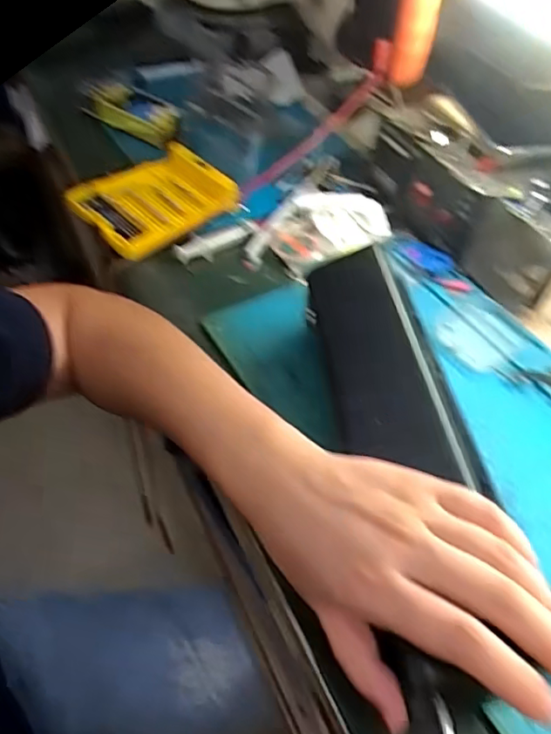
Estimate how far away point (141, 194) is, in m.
0.56
